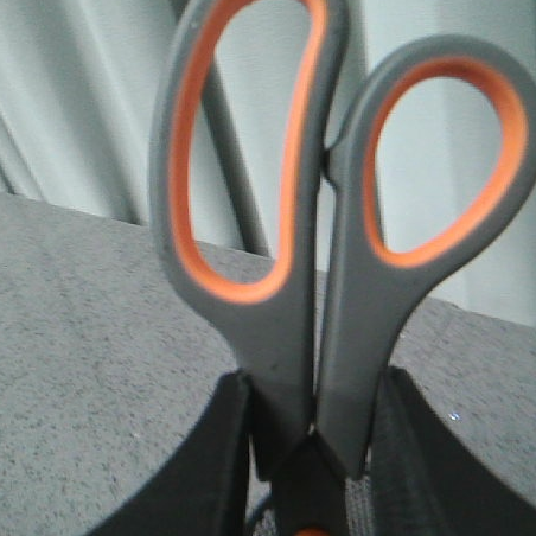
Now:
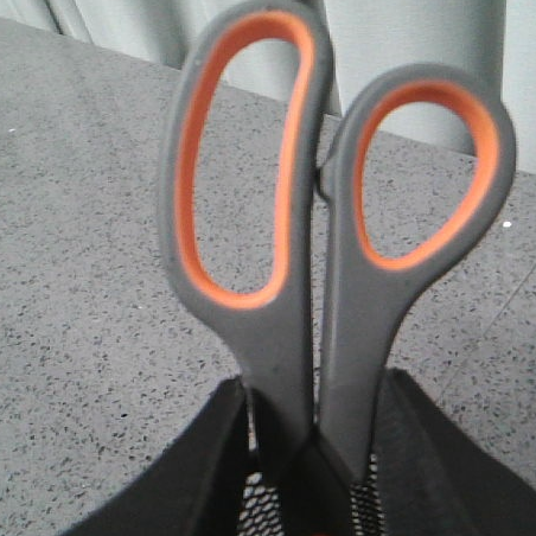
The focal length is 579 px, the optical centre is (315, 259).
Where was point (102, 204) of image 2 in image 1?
[85, 350]
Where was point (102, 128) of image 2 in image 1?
[72, 282]
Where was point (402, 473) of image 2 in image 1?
on the gripper
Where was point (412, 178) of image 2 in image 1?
hidden
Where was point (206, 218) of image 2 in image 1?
[176, 353]
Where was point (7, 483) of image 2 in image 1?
out of view
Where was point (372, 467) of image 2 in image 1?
moved
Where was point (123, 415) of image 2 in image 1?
hidden
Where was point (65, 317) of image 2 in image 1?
[73, 450]
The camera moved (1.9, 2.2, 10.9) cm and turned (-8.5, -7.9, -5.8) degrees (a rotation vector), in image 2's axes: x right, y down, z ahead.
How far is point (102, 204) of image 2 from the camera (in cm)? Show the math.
Same point in image 1: (85, 350)
Lens distortion: small
Without the rotation = (85, 350) rotated by (8.5, 7.9, 5.8) degrees = (172, 243)
Parallax in x = 172 - 102 = 70 px
Pixels from centre = 172 - 315 = -143 px
Depth = (focal length * move right - pixels from centre * move ahead) / parallax = (579 * 1.9 - (-143) * 10.9) / 70 = (1100.1 - (-1558.7)) / 70 = 2658.8 / 70 = 38.0 cm
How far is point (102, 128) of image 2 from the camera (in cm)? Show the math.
Same point in image 1: (72, 282)
Lens distortion: small
Without the rotation = (72, 282) rotated by (8.5, 7.9, 5.8) degrees = (163, 177)
Parallax in x = 163 - 102 = 61 px
Pixels from centre = 163 - 315 = -152 px
Depth = (focal length * move right - pixels from centre * move ahead) / parallax = (579 * 1.9 - (-152) * 10.9) / 61 = (1100.1 - (-1656.8)) / 61 = 2756.9 / 61 = 45.2 cm
